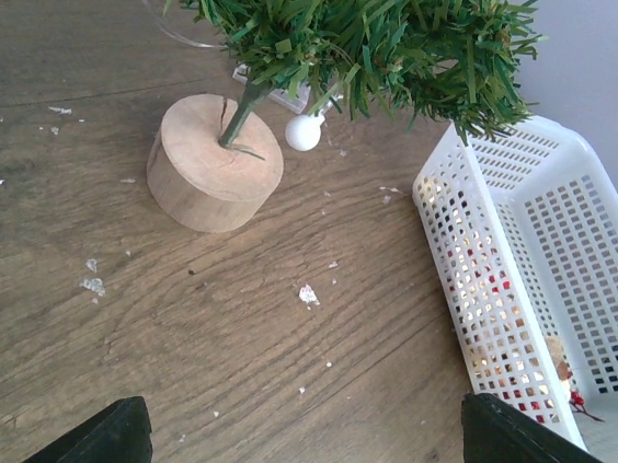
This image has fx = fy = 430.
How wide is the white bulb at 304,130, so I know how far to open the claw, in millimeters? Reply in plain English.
Side to side, the width of the white bulb at 304,130 is about 15 millimeters.
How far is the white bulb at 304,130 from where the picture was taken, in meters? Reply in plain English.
From the lens, the white bulb at 304,130 is about 0.184 meters away.
